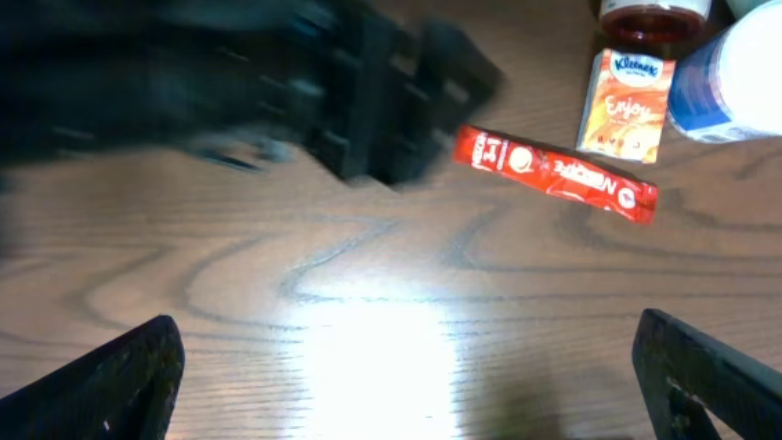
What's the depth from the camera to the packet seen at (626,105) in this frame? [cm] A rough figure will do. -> 31 cm
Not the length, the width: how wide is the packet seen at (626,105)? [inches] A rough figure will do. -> 2 in
